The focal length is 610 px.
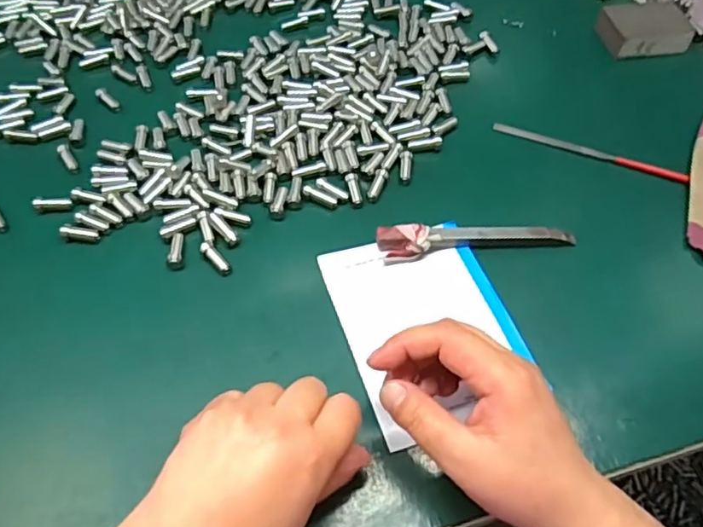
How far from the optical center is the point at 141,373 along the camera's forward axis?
38.6 cm

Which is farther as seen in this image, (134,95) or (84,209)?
(134,95)

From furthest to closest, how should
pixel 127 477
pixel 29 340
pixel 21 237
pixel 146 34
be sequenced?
1. pixel 146 34
2. pixel 21 237
3. pixel 29 340
4. pixel 127 477

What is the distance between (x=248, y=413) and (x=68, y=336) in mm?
178

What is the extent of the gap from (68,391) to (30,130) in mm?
240

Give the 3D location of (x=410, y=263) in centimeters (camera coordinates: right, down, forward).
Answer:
(4.1, -0.1, 43.2)

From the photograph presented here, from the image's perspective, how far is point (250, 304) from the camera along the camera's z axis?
0.412 metres

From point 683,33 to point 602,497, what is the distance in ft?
1.498

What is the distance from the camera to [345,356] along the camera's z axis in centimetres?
38.7

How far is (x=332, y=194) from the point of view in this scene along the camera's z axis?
457mm

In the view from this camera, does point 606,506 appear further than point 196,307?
No

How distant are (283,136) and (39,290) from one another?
21.4 cm

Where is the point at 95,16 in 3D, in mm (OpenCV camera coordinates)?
(-256, -246, 577)

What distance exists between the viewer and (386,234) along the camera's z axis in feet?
1.401

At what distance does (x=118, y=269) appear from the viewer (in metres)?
0.424

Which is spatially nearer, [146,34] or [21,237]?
[21,237]

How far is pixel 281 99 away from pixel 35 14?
283 mm

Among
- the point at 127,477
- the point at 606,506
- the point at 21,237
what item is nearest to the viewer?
the point at 606,506

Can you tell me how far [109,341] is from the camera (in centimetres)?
39.9

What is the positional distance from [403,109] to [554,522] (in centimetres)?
33.5

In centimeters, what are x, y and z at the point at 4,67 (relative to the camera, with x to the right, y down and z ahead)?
(-32.5, -18.3, 54.2)

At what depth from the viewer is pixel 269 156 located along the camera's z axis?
0.473m

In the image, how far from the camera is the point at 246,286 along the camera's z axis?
420 mm
